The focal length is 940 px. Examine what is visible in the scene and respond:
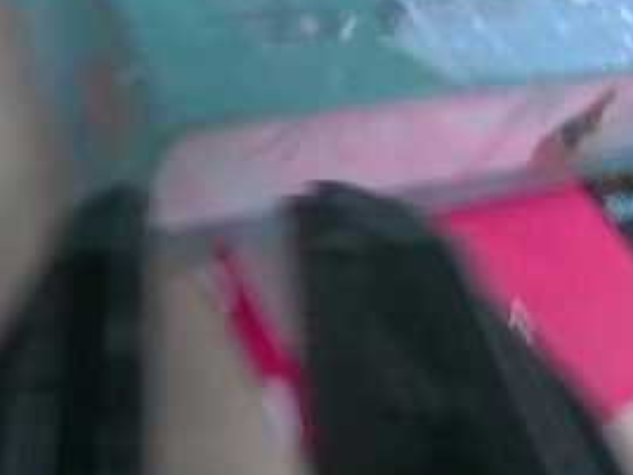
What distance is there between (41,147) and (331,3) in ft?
0.22

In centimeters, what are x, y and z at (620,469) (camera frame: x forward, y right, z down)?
(7.0, 2.0, 1.5)

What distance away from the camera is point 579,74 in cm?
16.1

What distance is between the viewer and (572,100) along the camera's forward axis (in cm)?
16.5

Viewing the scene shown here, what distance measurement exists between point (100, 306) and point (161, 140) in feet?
0.17

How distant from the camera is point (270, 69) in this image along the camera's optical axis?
12.9cm

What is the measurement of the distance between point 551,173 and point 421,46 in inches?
2.11

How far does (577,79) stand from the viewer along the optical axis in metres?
0.16

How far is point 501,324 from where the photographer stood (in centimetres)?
7.7

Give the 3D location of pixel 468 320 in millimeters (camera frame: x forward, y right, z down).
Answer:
(76, 11, 6)

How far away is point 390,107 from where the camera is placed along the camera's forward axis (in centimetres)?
13.8

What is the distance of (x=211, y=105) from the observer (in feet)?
0.40

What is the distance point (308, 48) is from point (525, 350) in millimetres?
70

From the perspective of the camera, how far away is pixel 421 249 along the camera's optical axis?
84 millimetres

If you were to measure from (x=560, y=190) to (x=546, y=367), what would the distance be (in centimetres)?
12.5

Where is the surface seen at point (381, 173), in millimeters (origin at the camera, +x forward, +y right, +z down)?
(155, 10, -11)

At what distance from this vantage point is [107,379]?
2.61 inches
